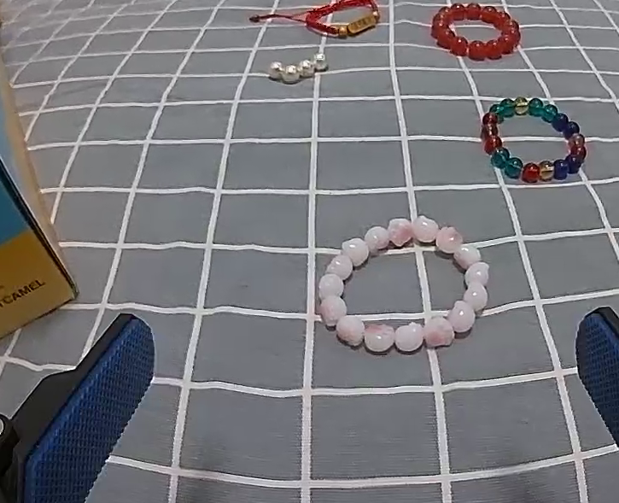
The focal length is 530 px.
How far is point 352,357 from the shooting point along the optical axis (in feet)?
0.67

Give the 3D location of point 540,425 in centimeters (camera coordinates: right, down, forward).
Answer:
(8.3, 6.8, 17.6)

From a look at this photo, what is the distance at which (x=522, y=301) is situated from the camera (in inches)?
8.40

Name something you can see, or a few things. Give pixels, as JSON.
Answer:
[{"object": "multicolour bead bracelet", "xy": [534, 139]}, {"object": "red bead bracelet", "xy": [475, 31]}, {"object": "pink bead bracelet", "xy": [406, 287]}]

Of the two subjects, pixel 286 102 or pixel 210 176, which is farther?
pixel 286 102

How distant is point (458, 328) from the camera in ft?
0.67

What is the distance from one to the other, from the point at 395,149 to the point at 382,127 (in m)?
0.02

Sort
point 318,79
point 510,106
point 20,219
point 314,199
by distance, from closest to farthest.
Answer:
point 20,219
point 314,199
point 510,106
point 318,79

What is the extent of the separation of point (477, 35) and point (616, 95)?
0.391 ft

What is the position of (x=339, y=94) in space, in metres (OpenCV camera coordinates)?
(0.018, -0.096, 0.312)

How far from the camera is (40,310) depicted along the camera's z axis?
22.9cm

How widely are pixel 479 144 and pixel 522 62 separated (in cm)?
10.5

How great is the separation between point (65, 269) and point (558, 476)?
222mm

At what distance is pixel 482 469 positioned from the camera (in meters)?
0.17

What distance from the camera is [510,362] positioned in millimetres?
196

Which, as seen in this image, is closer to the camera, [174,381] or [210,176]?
[174,381]

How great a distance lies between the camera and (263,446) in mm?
184

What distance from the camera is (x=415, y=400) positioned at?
190 millimetres
